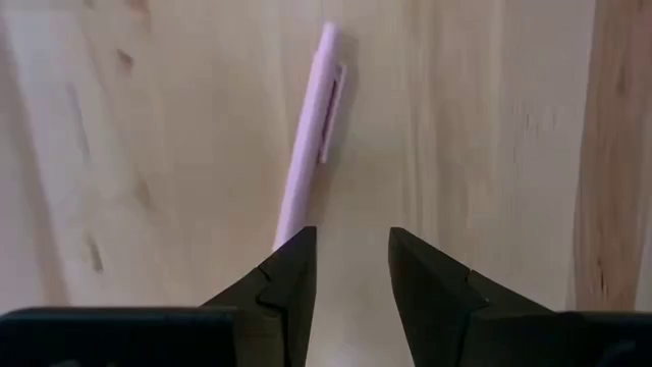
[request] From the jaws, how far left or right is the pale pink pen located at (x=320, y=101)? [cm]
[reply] left: 1.3 cm
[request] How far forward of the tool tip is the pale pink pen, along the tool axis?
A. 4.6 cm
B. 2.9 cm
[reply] B.
